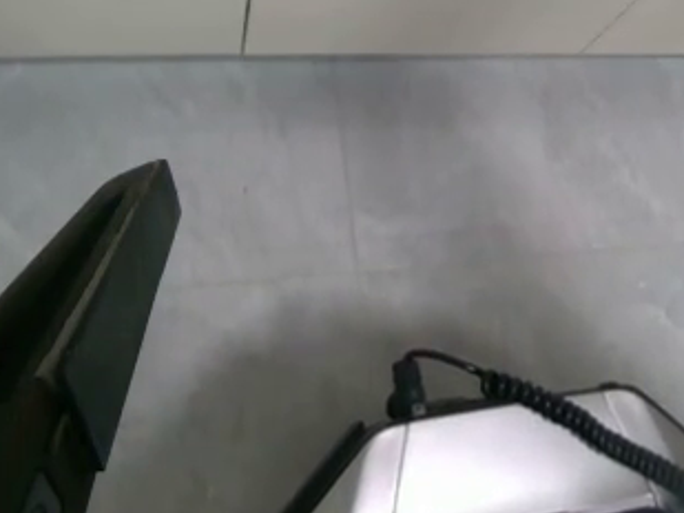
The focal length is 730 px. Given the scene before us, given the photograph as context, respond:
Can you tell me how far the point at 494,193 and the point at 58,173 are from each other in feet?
1.571

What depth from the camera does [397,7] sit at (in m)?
0.613

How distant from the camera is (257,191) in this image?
799 millimetres

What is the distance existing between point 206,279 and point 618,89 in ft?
1.841

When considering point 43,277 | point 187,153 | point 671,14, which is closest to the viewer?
point 43,277

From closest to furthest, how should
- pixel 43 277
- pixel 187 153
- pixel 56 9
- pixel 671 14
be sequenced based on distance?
1. pixel 43 277
2. pixel 56 9
3. pixel 671 14
4. pixel 187 153

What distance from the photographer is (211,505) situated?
75.4 cm

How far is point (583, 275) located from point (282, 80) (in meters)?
0.423

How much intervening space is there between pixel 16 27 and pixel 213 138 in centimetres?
25.1

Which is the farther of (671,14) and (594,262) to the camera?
(594,262)

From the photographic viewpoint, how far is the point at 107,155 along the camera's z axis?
0.773 m

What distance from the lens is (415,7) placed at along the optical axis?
2.022 feet

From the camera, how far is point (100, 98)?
2.549 feet

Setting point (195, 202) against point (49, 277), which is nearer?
point (49, 277)

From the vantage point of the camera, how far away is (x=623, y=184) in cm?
88.3

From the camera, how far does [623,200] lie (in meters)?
0.881

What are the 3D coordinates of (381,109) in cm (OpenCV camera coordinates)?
(4.7, -17.2, 83.5)

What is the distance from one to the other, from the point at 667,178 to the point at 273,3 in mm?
577

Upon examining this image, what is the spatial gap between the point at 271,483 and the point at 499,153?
0.449 metres

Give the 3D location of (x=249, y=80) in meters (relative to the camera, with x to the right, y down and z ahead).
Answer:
(-0.102, -0.197, 0.809)

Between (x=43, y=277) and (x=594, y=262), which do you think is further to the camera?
(x=594, y=262)

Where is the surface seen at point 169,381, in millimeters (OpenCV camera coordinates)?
(-173, 125, 761)

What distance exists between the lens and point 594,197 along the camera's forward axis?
2.868 feet
